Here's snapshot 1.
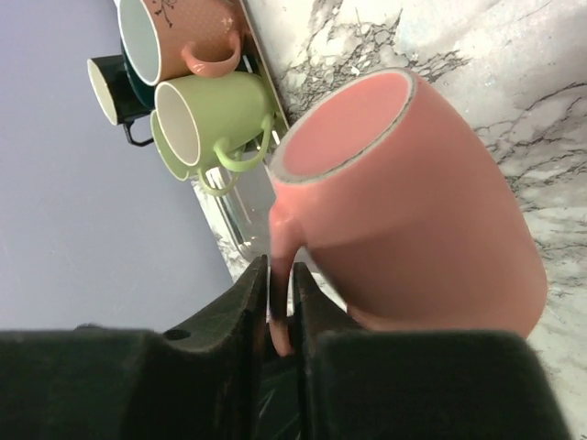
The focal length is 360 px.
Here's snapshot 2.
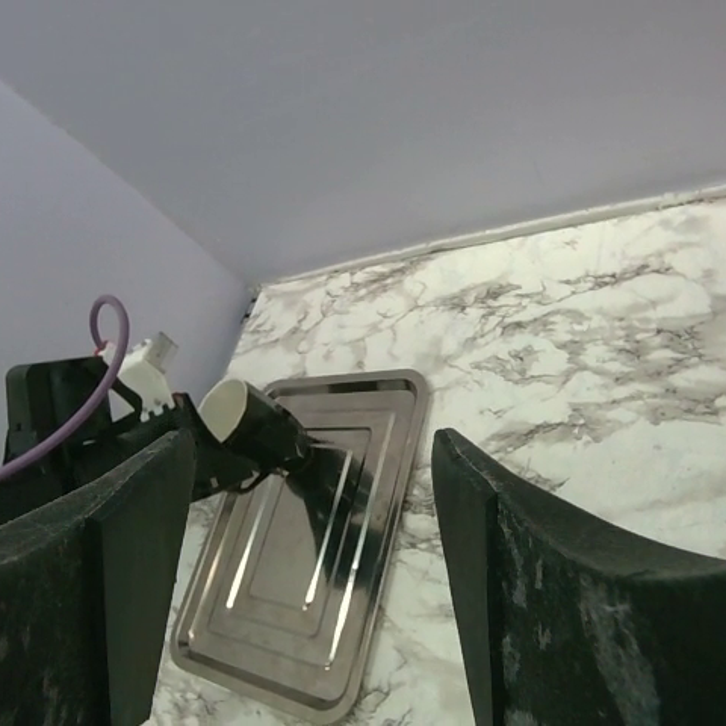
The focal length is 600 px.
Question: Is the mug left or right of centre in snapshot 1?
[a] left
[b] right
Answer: b

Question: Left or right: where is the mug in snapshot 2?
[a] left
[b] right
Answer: a

